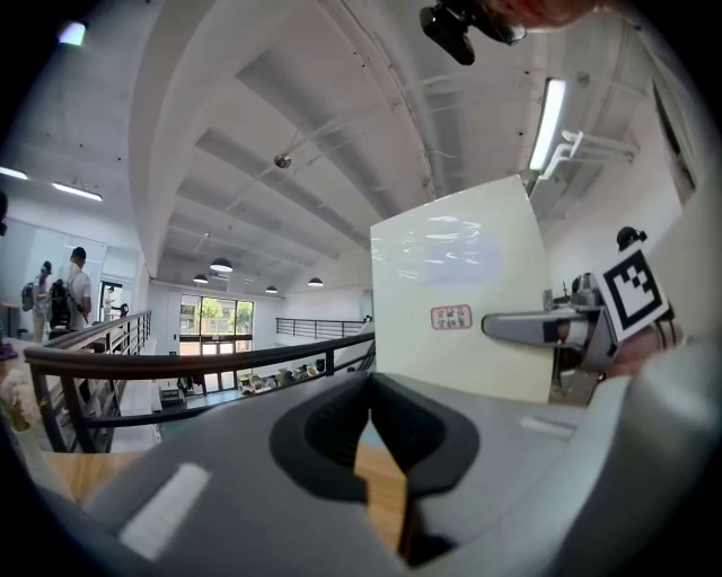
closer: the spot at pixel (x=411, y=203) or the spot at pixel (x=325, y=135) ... the spot at pixel (x=325, y=135)
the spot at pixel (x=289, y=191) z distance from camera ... 3.08 m
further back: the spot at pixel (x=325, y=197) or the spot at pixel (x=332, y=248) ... the spot at pixel (x=332, y=248)
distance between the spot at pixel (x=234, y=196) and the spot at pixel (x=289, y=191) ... 1.27 m
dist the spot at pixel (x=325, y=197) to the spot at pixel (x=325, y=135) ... 1.54 m
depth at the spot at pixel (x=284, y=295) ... 7.38 m
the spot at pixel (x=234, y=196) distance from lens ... 2.88 m
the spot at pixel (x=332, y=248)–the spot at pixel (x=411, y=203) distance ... 3.40 m
